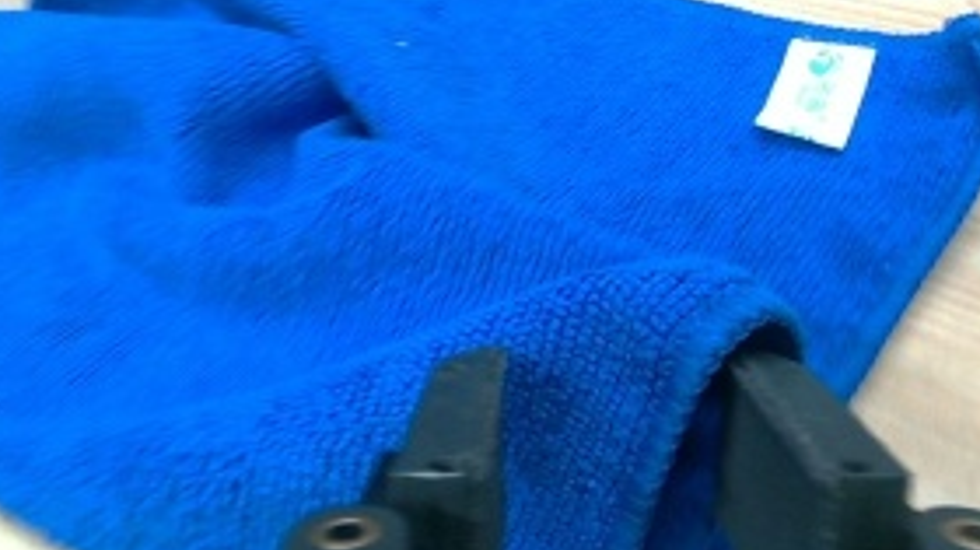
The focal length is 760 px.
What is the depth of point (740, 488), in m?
0.090
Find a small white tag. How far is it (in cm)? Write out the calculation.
Location: (813, 99)
Opposite edges: (779, 75), (858, 102)
Span in the image = √((858 - 779)² + (102 - 75)²) = 83 px
Real span ≈ 2.0 cm
Distance from the camera = focal length × real span / span in the image = 760 × 2.0 / 83 = 18.3 cm
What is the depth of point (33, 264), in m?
0.179
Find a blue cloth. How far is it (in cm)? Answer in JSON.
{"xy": [253, 176], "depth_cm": 17.1}
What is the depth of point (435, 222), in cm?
13.1
